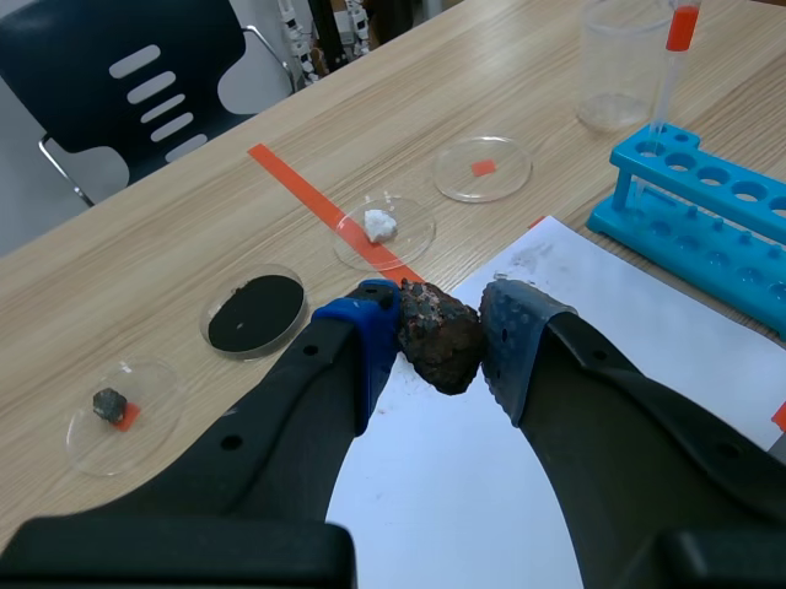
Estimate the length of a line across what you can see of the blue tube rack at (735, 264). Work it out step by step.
Physical size ≈ 7.6 cm
Opposite edges: (680, 276), (742, 167)
Size in the image = √((742 - 680)² + (276 - 167)²) = 125 px
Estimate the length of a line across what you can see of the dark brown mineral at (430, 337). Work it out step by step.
Physical size ≈ 2.5 cm
Opposite edges: (398, 335), (484, 341)
Size in the image = √((484 - 398)² + (341 - 335)²) = 86 px
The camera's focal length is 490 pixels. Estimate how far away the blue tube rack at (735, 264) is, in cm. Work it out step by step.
Depth = focal length · physical size / size in the image = 490 · 7.6 / 125 = 29.8 cm
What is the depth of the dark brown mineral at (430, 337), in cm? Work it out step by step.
Depth = focal length · physical size / size in the image = 490 · 2.5 / 86 = 14.2 cm
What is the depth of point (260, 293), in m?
0.403
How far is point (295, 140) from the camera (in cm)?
54.6
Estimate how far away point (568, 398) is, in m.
0.104
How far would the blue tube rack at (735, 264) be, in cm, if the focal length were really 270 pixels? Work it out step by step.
Depth = focal length · physical size / size in the image = 270 · 7.6 / 125 = 16.4 cm
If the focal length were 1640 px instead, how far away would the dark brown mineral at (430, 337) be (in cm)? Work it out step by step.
Depth = focal length · physical size / size in the image = 1640 · 2.5 / 86 = 47.7 cm
